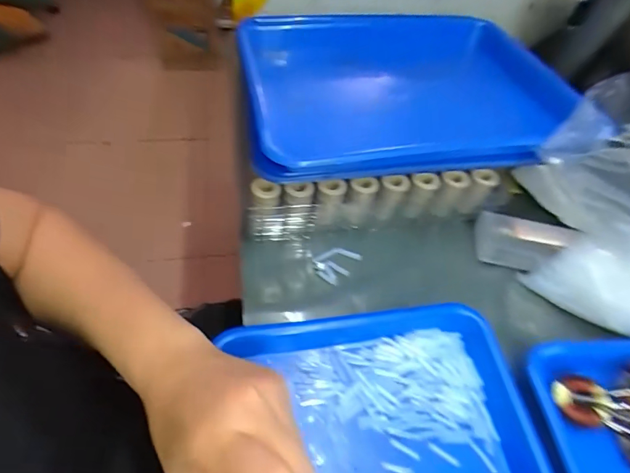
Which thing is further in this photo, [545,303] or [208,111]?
[208,111]

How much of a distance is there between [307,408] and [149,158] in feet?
4.68

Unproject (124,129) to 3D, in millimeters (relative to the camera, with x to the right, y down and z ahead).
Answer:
(-752, -420, 1460)

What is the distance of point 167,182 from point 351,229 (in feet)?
4.49

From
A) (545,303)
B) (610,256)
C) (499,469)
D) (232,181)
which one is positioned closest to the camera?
(499,469)

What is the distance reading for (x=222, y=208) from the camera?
1660mm

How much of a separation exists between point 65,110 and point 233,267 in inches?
39.92

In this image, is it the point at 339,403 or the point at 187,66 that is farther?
the point at 187,66

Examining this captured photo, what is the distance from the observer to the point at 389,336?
0.36 m

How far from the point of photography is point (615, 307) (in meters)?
0.36

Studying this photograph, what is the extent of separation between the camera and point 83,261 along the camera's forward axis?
30.6cm

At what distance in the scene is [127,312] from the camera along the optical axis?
0.895 feet

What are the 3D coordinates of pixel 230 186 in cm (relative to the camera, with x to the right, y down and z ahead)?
(-36.1, -21.3, 160.2)

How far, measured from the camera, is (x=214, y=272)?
1.15m

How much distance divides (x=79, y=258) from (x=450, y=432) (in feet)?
1.09

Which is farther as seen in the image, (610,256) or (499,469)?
(610,256)

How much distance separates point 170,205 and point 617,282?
1.60 meters

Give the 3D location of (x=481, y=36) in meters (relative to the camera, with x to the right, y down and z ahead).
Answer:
(0.209, -0.253, 0.482)

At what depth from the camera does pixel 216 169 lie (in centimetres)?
154.3

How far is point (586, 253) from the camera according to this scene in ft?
1.23

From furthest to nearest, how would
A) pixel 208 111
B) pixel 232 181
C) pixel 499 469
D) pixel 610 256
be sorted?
pixel 232 181 > pixel 208 111 > pixel 610 256 > pixel 499 469

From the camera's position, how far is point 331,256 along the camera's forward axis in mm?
396

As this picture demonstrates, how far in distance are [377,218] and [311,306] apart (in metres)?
0.12
